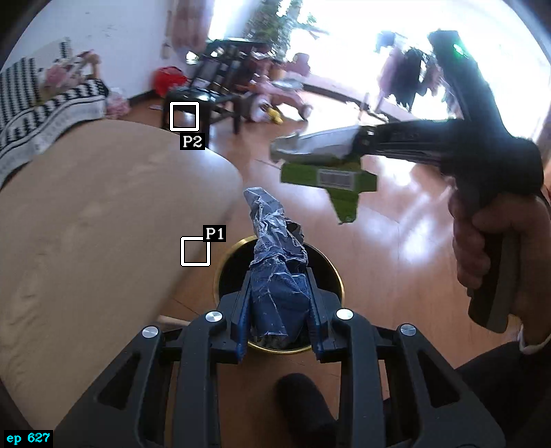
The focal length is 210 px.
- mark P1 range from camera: 182 mm
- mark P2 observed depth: 1381 mm
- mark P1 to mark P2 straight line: 1603 mm
